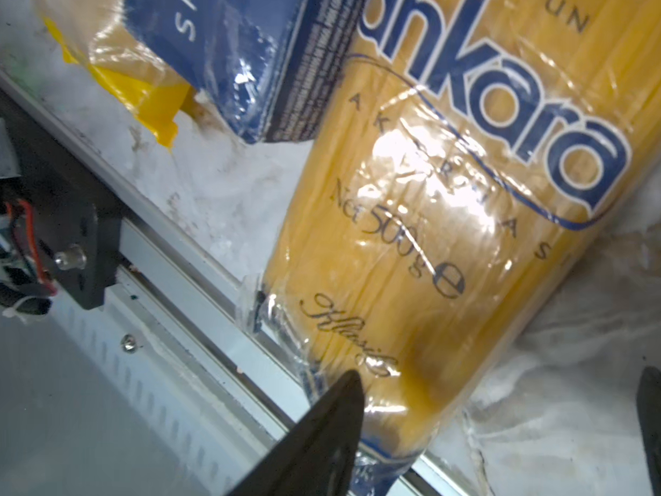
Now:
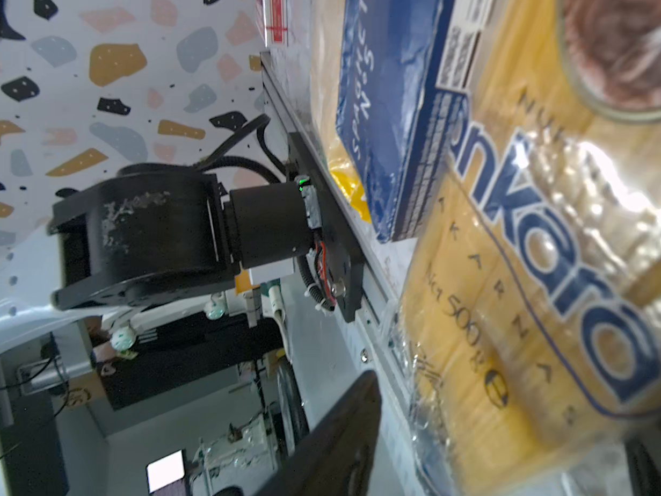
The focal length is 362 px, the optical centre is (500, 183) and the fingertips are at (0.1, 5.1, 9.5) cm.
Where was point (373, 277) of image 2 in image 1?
[146, 232]
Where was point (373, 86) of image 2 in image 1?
out of view
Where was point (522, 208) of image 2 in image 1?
[475, 69]
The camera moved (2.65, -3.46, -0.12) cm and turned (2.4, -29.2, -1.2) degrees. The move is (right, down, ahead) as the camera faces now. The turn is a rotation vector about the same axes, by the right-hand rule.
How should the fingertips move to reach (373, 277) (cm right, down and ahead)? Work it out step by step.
Same point in image 1: (146, 232)
Lens distortion: small
Without the rotation = (146, 232) rotated by (-2.4, 29.2, 1.2) degrees = (400, 229)
Parallax in y = 229 - 277 = -48 px
Pixels from centre = 229 - 183 = 46 px
Depth = (focal length * move down - pixels from centre * move ahead) / parallax = (362 * (-3.46) - 46 * (-0.12)) / (-48) = (-1252.52 - (-5.52)) / (-48) = -1247 / (-48) = 26.0 cm
Right of the camera ~ -9.2 cm
Down from the camera ~ 6.3 cm
Offset = (right, down, depth) - fingertips = (-9.2, 6.3, 26.0) - (0.1, 5.1, 9.5) = (-9.3, 1.2, 16.5) cm
Between the fingers? no
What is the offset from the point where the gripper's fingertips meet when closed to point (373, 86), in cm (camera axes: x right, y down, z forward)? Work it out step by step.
Same point in image 1: out of view, so can't triangulate
Depth ~ 11.1 cm
Right of the camera ~ -3.9 cm
Down from the camera ~ -2.8 cm
Offset = (right, down, depth) - fingertips = (-3.9, -2.8, 11.1) - (0.1, 5.1, 9.5) = (-4.0, -7.9, 1.6) cm
Between the fingers? no
